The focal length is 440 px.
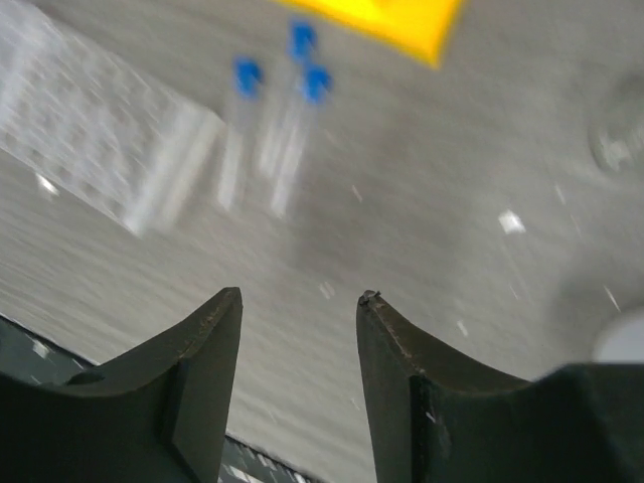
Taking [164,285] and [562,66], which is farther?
[164,285]

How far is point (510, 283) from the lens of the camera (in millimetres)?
240

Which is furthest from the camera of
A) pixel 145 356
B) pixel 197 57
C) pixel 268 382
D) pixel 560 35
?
pixel 268 382

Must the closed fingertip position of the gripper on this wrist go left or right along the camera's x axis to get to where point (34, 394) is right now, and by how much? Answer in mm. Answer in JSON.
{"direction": "left", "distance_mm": 18}

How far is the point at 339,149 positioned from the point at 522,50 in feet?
0.340

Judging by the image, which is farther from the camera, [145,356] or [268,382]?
[268,382]

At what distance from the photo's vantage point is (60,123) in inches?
10.30

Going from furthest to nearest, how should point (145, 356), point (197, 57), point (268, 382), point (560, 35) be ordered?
point (268, 382) → point (197, 57) → point (560, 35) → point (145, 356)

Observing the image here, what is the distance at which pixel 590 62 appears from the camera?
0.219 metres

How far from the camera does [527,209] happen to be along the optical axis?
233 millimetres

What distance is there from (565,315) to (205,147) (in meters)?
0.221

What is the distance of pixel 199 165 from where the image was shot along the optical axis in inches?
10.03

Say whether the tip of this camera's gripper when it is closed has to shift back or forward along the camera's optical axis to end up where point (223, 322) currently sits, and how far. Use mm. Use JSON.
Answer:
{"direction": "back", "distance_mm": 36}

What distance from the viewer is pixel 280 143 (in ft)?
0.802

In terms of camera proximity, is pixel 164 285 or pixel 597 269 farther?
pixel 164 285

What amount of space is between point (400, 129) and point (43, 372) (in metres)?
0.285

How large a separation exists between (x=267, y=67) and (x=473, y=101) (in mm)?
112

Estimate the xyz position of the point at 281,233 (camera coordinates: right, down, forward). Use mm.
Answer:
(-24, -4, 254)

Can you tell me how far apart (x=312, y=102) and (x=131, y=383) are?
0.196 meters

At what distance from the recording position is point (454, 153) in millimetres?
234

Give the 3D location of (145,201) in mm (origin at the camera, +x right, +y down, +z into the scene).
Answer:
(-108, -24, 262)

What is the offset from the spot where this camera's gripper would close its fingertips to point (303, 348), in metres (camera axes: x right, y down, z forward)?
(-0.002, 0.045, 0.113)

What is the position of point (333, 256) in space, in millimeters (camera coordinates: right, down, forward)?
(6, 8, 251)

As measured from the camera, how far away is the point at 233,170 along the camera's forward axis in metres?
0.250

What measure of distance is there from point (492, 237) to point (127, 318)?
0.228 meters

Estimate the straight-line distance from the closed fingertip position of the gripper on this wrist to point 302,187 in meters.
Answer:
0.110

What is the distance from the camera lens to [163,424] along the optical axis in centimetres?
6.5
